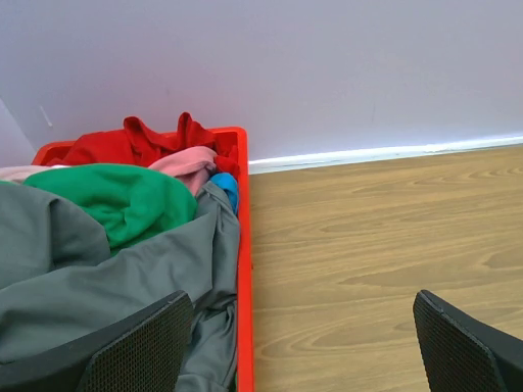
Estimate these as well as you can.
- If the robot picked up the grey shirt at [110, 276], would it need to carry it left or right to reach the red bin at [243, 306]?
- Right
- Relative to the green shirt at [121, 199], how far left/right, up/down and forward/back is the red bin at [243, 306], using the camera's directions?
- Right: 4.4 inches, down: 4.0 inches, forward: 0.5 inches
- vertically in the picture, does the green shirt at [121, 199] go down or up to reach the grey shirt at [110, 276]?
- Down
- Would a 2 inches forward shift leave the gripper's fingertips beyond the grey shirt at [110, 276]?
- No
